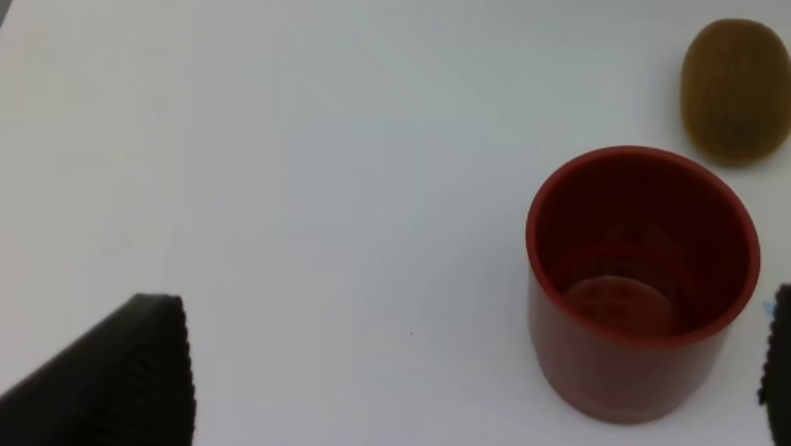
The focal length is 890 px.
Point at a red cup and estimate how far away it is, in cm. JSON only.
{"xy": [645, 253], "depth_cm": 39.1}
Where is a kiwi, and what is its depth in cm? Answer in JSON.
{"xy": [740, 84], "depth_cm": 44.0}
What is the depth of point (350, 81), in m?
0.50
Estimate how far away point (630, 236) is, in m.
0.39
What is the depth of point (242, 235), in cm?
43.7
